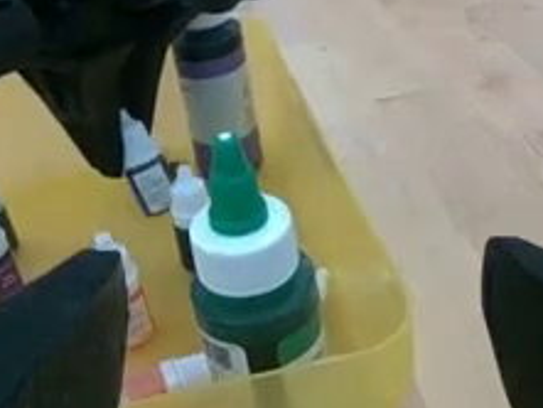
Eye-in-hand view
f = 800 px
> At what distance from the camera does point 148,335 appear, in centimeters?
Approximately 31.7 centimeters.
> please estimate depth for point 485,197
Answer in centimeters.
Approximately 36.5 centimeters.
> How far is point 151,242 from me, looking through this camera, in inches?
Approximately 14.6 inches.
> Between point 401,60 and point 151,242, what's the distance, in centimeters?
Approximately 20.8 centimeters.
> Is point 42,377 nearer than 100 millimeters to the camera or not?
Yes.
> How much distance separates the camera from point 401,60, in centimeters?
Approximately 48.8 centimeters.
